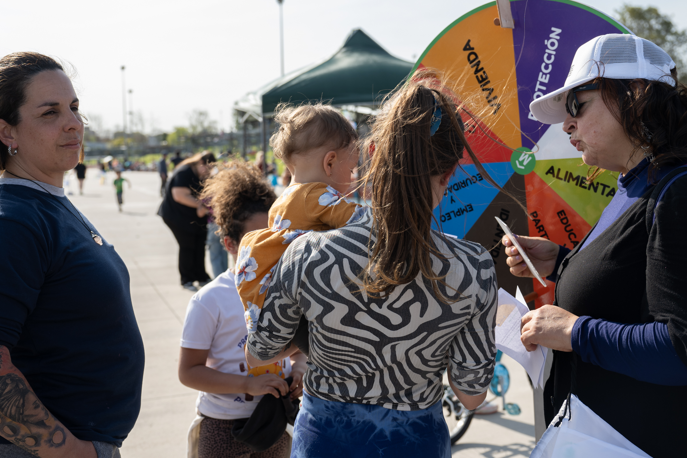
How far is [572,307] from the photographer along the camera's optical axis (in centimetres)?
144

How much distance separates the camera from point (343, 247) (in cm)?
124

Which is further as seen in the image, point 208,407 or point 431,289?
point 208,407

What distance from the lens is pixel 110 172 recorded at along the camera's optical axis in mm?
47965

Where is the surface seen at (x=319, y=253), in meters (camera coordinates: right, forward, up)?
(-0.05, 1.26, -0.06)

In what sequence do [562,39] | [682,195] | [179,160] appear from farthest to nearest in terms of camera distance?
[179,160], [562,39], [682,195]

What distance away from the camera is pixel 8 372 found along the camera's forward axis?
1342 mm

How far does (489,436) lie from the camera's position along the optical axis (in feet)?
11.7

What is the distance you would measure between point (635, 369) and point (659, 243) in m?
0.31

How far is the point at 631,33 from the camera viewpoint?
5.20 feet

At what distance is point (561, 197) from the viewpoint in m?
2.09

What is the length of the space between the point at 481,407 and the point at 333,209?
9.48 ft

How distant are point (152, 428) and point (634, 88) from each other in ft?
11.8

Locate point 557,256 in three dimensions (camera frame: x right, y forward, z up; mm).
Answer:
(741, 1885, -94)

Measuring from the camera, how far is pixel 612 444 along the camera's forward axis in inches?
52.6

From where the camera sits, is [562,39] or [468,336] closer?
[468,336]

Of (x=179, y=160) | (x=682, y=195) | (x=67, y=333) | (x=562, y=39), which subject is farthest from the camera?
(x=179, y=160)

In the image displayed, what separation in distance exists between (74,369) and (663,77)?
1706 millimetres

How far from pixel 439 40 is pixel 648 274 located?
1263 mm

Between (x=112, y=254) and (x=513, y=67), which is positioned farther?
(x=513, y=67)

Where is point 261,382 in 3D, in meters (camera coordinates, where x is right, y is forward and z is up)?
(-0.30, 2.01, -0.55)

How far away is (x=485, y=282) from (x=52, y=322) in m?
1.11

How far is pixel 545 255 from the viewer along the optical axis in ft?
6.14
